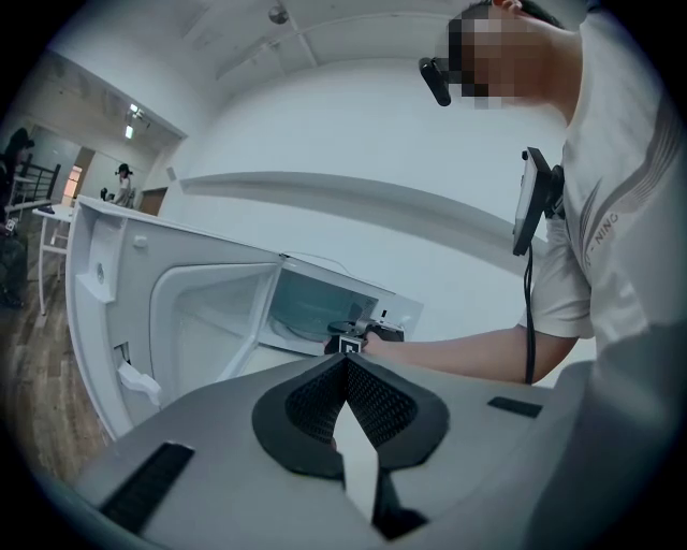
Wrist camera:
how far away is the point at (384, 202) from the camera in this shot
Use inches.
32.8 inches
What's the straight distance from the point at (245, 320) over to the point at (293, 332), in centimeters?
20.6 centimeters
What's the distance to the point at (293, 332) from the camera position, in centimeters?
47.1 centimeters
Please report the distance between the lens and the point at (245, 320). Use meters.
0.289 meters
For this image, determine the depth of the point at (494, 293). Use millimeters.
637 millimeters
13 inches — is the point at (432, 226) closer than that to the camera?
No
